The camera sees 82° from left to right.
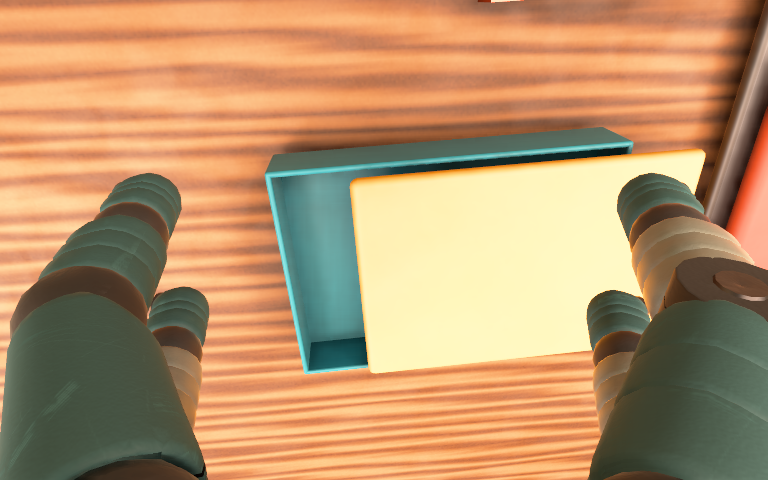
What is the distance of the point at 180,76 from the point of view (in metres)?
0.220

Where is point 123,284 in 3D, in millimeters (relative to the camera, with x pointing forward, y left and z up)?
(76, 45, -8)

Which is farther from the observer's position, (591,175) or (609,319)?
(591,175)

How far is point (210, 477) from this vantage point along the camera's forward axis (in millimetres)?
365

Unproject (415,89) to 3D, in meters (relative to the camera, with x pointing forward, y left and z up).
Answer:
(0.232, -0.017, 0.079)

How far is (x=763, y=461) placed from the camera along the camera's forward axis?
0.043 metres

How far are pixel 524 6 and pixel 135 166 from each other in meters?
0.218

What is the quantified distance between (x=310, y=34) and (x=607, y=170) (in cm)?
15.7

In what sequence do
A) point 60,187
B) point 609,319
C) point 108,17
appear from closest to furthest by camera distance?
point 609,319 < point 108,17 < point 60,187

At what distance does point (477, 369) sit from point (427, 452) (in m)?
0.098

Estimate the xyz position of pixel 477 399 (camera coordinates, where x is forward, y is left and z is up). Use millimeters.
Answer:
(348, -73, -125)

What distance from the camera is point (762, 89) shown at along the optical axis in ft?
0.760

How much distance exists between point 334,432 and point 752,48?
0.361 meters

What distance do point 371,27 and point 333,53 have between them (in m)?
0.022

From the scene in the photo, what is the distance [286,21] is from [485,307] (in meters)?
0.177

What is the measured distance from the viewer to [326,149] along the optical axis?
24.3cm

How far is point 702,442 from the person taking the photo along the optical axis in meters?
0.044

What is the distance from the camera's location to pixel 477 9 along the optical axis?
8.53 inches

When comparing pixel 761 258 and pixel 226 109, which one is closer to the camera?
pixel 226 109

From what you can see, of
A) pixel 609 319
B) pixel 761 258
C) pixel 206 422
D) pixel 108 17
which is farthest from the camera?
pixel 206 422

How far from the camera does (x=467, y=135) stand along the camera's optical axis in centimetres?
24.6

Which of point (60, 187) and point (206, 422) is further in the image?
point (206, 422)

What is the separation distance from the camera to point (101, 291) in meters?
0.072
